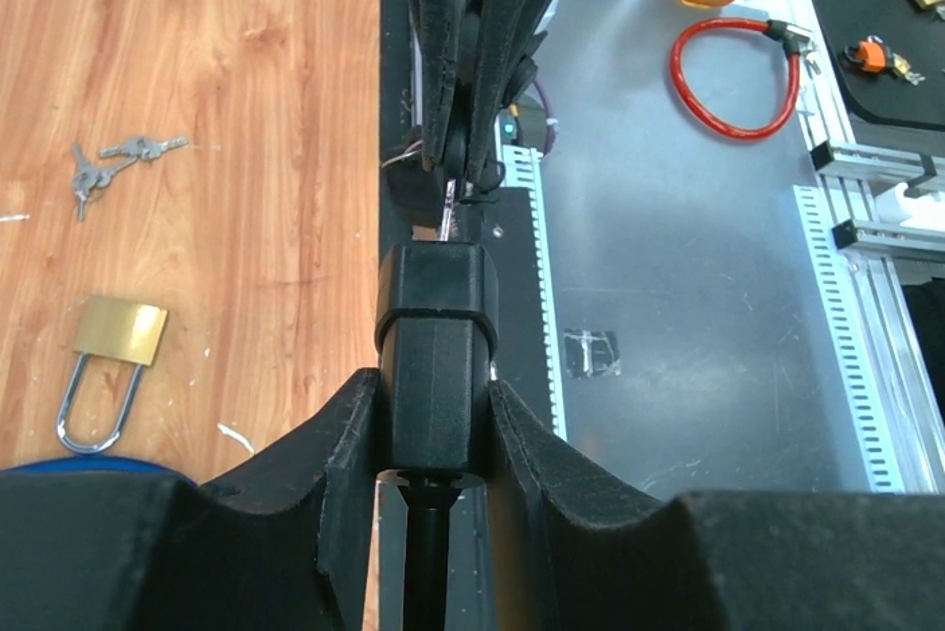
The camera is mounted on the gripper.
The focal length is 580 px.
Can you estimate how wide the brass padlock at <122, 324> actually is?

About 5.0cm

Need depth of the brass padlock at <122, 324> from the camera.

About 43.5cm

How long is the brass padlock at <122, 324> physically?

About 11.4cm

